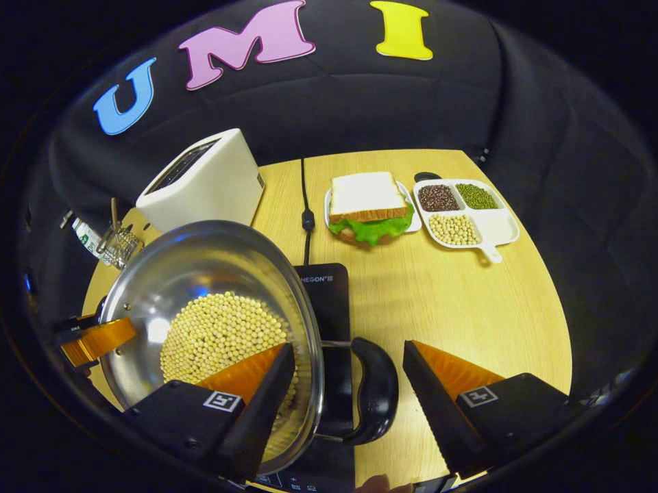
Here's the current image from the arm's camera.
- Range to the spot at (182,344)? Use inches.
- Roughly 7.6in.
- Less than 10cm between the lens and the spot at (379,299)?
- Nope.
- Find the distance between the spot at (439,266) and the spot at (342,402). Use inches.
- Looks like 8.1in.
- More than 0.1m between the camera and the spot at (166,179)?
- Yep.
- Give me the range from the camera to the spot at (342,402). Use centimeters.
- Estimated at 13.9cm.
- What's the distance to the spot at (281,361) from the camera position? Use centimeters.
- About 11.6cm.
